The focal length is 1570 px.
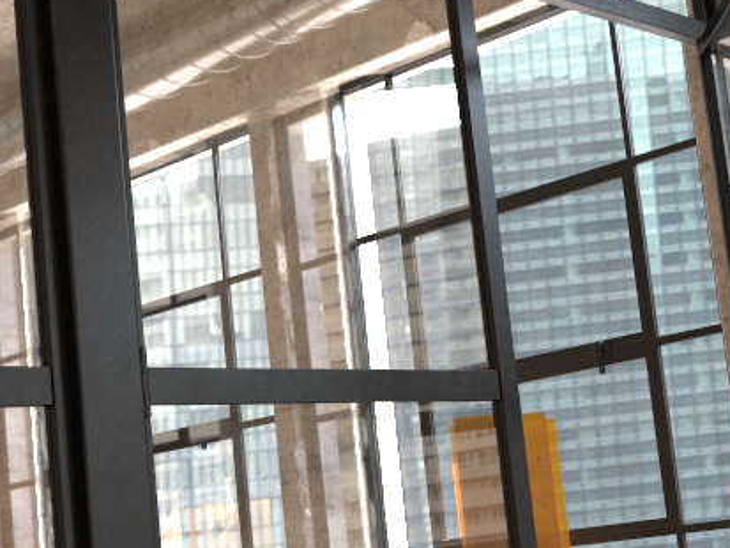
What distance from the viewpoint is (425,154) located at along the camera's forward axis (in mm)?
2687

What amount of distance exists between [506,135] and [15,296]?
12.4 feet

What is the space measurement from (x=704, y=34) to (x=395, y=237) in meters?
1.08

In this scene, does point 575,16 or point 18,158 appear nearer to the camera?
point 18,158

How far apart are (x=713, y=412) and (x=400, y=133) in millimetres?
2662

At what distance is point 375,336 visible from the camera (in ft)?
8.26

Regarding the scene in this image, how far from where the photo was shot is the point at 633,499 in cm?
521

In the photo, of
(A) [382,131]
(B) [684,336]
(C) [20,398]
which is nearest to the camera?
(C) [20,398]

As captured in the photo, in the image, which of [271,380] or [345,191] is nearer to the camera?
[271,380]

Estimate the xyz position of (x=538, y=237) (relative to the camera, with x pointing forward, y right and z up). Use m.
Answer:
(5.57, 0.62, 0.13)

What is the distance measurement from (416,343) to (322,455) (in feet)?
0.95

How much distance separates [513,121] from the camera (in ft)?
18.7

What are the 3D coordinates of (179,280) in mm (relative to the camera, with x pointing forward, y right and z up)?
(2270, -262, -9)

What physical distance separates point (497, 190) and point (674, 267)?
849 millimetres

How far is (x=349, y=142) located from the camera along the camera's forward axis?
2.57m

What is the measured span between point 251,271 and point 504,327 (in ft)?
1.81

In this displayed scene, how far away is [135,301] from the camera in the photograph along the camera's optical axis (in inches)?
85.3

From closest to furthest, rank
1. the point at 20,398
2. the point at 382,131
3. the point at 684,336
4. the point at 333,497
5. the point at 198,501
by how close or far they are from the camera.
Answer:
the point at 20,398 → the point at 198,501 → the point at 333,497 → the point at 382,131 → the point at 684,336

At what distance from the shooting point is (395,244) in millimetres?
2591

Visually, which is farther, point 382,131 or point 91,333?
point 382,131

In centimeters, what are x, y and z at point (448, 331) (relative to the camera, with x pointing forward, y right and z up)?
(264, 14, -10)

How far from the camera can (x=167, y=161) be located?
2.30m

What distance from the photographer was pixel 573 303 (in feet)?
17.8
